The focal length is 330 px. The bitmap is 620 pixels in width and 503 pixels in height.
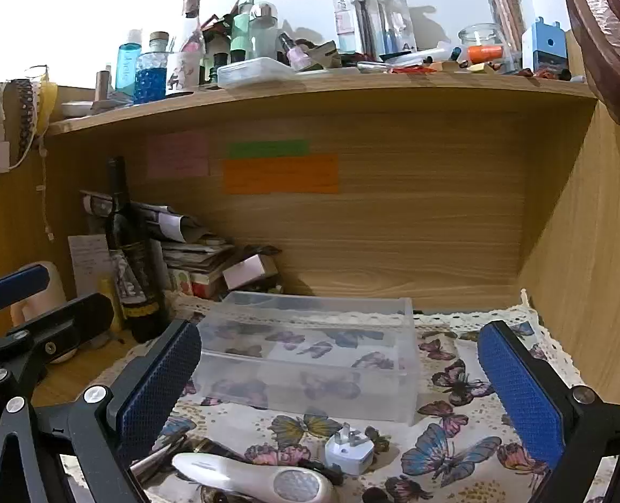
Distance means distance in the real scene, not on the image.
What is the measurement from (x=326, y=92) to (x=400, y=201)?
0.26m

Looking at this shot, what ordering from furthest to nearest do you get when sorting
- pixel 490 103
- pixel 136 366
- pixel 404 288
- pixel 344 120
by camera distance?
1. pixel 404 288
2. pixel 344 120
3. pixel 490 103
4. pixel 136 366

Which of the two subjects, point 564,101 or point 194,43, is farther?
point 194,43

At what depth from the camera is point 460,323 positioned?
1.528 feet

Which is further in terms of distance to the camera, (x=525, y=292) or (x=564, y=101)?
(x=525, y=292)

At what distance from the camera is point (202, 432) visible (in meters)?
0.30

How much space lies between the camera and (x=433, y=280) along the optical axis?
1.784 feet

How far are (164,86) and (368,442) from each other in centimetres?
46.8

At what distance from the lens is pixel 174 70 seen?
346 mm

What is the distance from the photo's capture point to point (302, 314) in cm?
48.1

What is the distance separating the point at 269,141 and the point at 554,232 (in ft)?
1.52

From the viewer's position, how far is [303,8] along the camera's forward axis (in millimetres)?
468

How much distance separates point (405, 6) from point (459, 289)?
48.4cm

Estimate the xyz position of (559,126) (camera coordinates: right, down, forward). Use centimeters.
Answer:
(32.5, -16.2, 32.1)

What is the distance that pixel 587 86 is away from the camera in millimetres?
221

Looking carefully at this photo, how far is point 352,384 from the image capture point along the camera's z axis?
0.986 feet

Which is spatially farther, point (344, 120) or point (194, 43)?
point (344, 120)

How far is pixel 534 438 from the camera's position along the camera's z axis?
6.0 centimetres

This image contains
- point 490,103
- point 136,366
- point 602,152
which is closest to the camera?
point 136,366

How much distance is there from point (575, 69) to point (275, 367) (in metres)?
0.48

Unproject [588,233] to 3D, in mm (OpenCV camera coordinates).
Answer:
(309, -15, 274)

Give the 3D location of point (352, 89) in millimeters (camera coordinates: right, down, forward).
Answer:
(39, -155, 289)

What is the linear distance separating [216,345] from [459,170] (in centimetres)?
46.4
